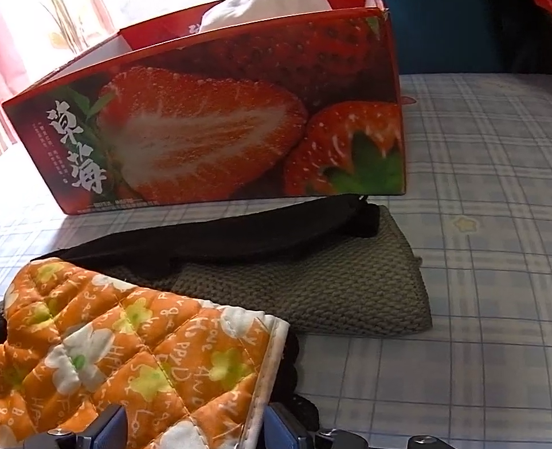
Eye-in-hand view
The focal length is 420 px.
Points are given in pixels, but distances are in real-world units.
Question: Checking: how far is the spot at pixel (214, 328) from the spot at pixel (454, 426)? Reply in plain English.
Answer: Going straight from the spot at pixel (214, 328) to the spot at pixel (454, 426) covers 11 centimetres.

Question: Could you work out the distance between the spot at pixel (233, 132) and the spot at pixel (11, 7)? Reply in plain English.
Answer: Taking depth into account, the spot at pixel (233, 132) and the spot at pixel (11, 7) are 74 centimetres apart.

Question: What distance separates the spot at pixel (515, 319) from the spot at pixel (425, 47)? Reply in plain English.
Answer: The distance of the spot at pixel (515, 319) from the spot at pixel (425, 47) is about 43 centimetres.

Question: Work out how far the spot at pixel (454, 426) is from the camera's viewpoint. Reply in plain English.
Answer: The camera sees the spot at pixel (454, 426) at a depth of 16 centimetres.

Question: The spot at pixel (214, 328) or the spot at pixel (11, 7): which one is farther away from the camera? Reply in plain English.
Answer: As for the spot at pixel (214, 328) and the spot at pixel (11, 7), the farther away is the spot at pixel (11, 7).

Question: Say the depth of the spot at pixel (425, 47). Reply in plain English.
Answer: Along the camera's viewing axis, the spot at pixel (425, 47) is 51 centimetres out.

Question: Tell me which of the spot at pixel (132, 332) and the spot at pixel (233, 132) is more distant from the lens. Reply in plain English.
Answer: In this photo, of the spot at pixel (132, 332) and the spot at pixel (233, 132), the more distant one is the spot at pixel (233, 132).

